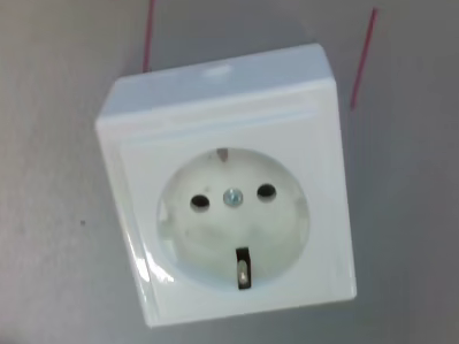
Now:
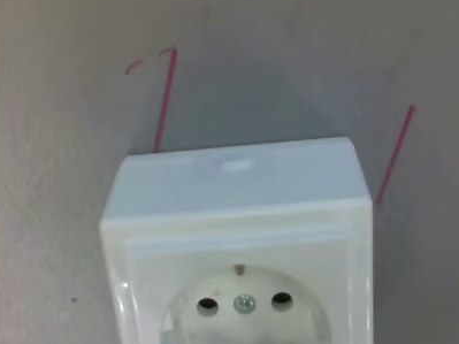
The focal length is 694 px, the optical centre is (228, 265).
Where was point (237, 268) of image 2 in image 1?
[220, 154]
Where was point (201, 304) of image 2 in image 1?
[194, 202]
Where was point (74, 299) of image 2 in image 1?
[81, 222]
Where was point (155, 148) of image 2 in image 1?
[144, 69]
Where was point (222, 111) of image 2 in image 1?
[202, 28]
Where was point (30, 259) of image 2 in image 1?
[39, 186]
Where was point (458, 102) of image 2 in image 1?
[418, 3]
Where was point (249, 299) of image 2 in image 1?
[236, 193]
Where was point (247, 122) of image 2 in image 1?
[226, 37]
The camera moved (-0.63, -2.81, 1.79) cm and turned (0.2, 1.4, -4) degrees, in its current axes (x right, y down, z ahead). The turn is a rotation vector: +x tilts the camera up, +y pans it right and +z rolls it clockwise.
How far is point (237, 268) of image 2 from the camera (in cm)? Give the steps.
In image 1: (220, 154)
Lens distortion: small
With the camera's turn undone = (220, 154) rotated by (-0.2, -1.4, 4) degrees = (211, 156)
Disparity in y = 156 - 268 = -112 px
Pixels from centre = 156 - 265 = -109 px
Depth = (focal length * move down - pixels from centre * move ahead) / disparity = (694 * (-2.81) - (-109) * 1.79) / (-112) = (-1950.14 - (-195.11)) / (-112) = -1755.03 / (-112) = 15.7 cm
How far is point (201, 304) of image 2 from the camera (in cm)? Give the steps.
In image 1: (194, 202)
Lens distortion: small
With the camera's turn undone = (194, 202) rotated by (-0.2, -1.4, 4) degrees = (181, 202)
Disparity in y = 202 - 304 = -102 px
Pixels from centre = 202 - 265 = -63 px
Depth = (focal length * move down - pixels from centre * move ahead) / disparity = (694 * (-2.81) - (-63) * 1.79) / (-102) = (-1950.14 - (-112.77)) / (-102) = -1837.37 / (-102) = 18.0 cm
